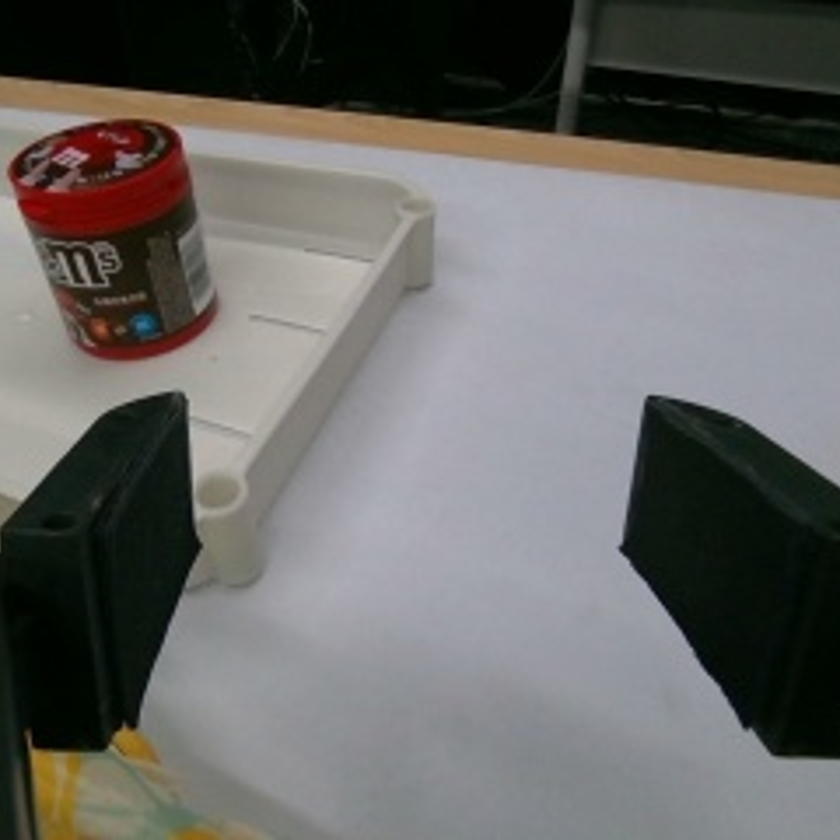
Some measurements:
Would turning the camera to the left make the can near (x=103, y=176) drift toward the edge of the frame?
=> no
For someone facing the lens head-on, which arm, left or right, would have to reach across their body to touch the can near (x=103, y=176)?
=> left
